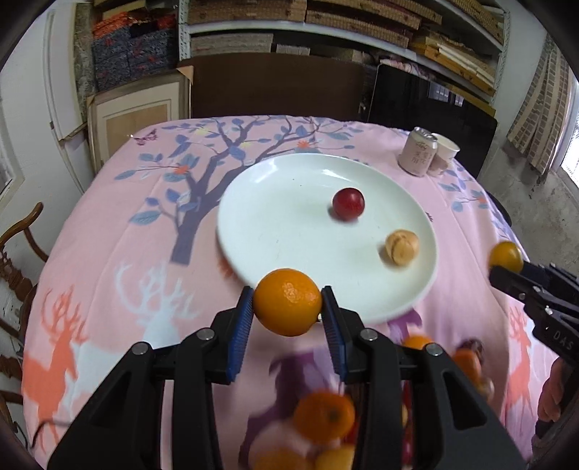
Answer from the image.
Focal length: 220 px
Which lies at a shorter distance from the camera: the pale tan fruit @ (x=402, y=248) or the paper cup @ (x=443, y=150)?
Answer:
the pale tan fruit
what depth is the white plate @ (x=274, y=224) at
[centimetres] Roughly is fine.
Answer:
approximately 26 centimetres
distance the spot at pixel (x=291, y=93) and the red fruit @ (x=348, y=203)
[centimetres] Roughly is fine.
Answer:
approximately 91 centimetres
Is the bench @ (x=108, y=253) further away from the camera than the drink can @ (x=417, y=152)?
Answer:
no
